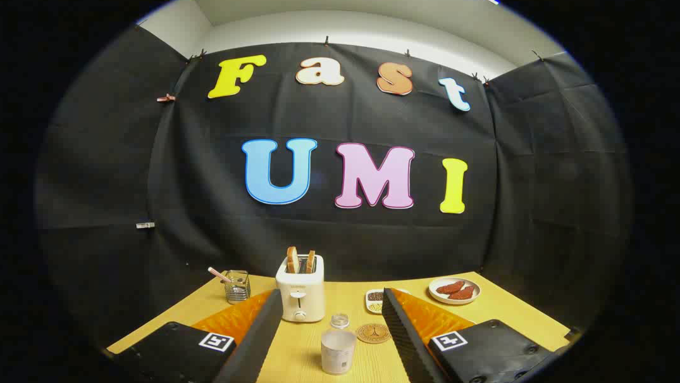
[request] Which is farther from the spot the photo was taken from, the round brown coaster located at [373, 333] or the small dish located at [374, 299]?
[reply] The small dish
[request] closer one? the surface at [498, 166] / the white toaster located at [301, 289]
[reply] The white toaster located at [301, 289]
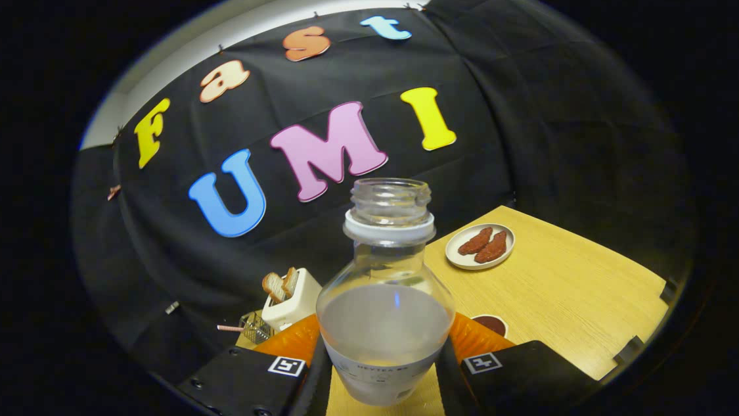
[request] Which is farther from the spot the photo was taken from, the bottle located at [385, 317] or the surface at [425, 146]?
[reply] The surface at [425, 146]
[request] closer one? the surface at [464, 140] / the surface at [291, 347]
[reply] The surface at [291, 347]
